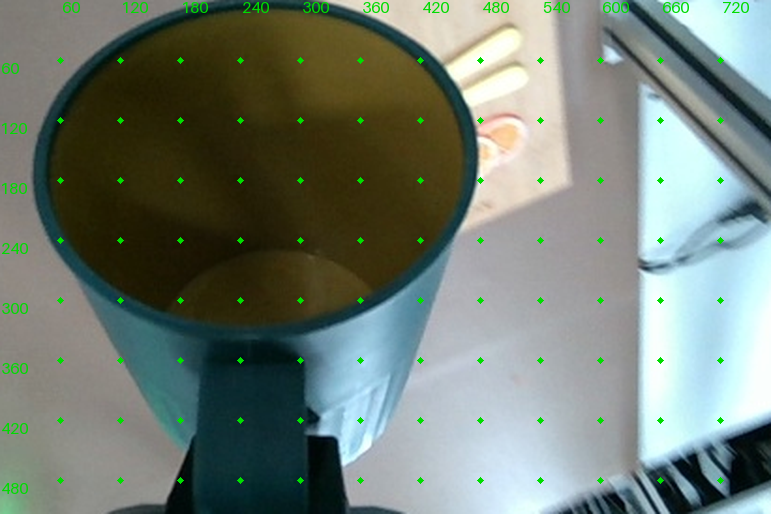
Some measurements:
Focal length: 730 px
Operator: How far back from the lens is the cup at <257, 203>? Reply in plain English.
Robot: The distance between the lens and the cup at <257, 203> is 191 millimeters.
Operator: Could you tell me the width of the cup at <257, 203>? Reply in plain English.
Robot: To fit around the cup at <257, 203>, the fingers should spread 76 millimeters.
